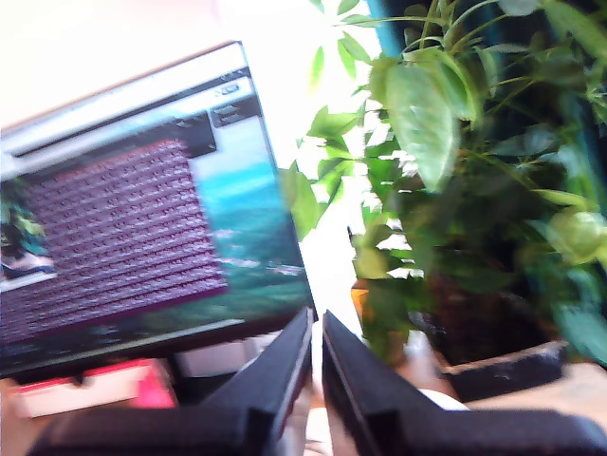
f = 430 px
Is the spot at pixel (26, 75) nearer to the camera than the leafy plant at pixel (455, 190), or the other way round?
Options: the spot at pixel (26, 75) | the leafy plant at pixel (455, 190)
the leafy plant at pixel (455, 190)
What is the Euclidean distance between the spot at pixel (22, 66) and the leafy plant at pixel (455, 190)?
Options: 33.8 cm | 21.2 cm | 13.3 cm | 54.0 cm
54.0 cm
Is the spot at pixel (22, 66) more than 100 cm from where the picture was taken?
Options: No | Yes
No
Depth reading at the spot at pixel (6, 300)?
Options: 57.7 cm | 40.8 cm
57.7 cm
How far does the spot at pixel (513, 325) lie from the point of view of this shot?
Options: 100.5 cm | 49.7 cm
49.7 cm
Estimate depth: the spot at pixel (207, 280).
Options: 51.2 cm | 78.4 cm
51.2 cm
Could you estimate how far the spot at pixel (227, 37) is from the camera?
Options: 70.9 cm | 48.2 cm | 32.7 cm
48.2 cm
